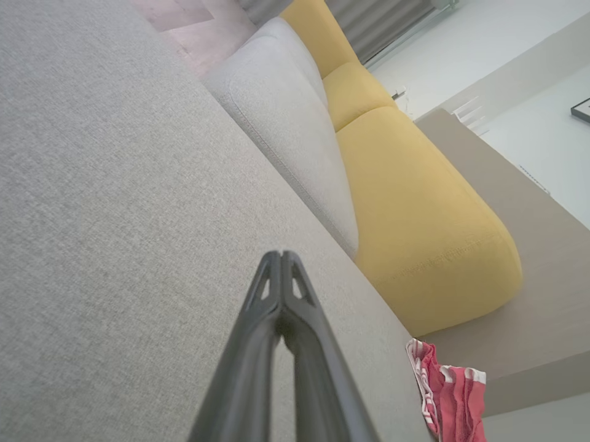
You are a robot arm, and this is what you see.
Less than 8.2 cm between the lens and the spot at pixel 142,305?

no

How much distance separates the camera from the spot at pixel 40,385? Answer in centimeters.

around 11.6 cm

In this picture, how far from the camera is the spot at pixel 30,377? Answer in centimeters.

around 11.4 cm

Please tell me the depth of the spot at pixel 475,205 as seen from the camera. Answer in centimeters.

around 81.5 cm

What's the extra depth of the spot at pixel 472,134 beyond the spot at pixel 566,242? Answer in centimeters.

around 60.7 cm

